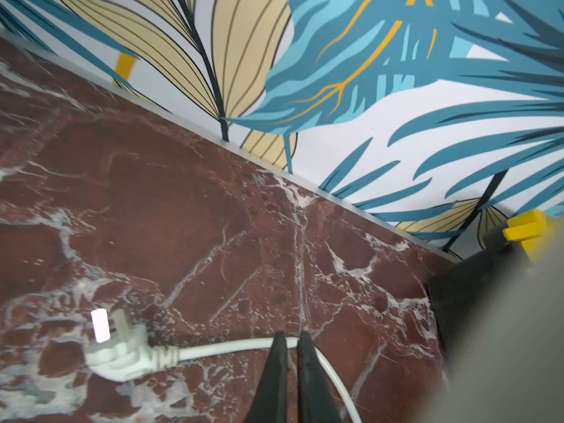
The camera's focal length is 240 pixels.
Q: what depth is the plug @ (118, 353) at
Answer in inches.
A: 6.3 in.
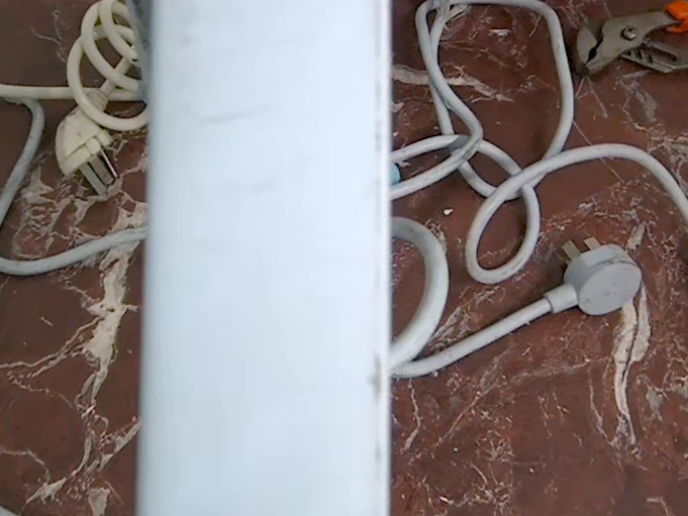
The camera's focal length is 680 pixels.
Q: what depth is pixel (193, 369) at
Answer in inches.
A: 2.9 in.
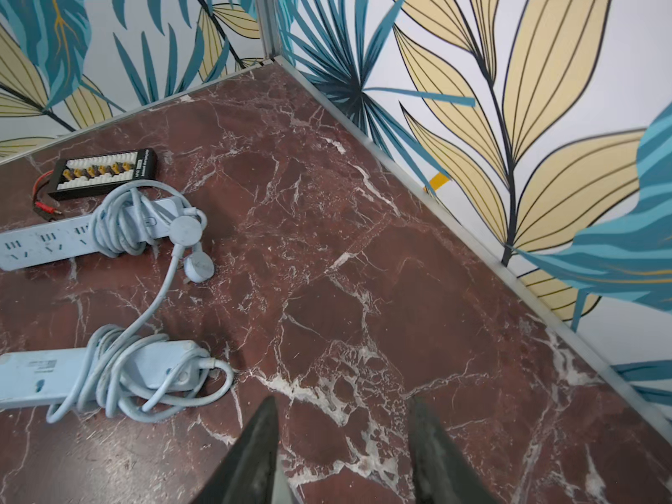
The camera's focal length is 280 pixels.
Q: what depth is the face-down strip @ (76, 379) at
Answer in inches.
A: 10.7 in.
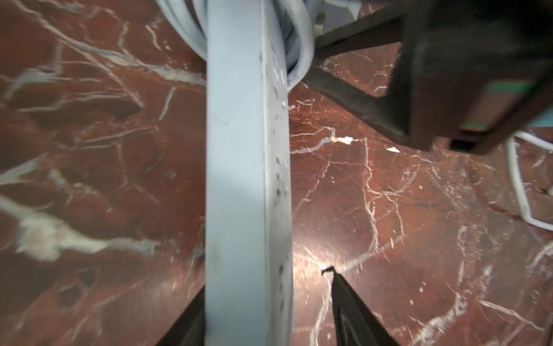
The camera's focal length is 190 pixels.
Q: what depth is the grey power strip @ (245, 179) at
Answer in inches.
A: 2.6 in.
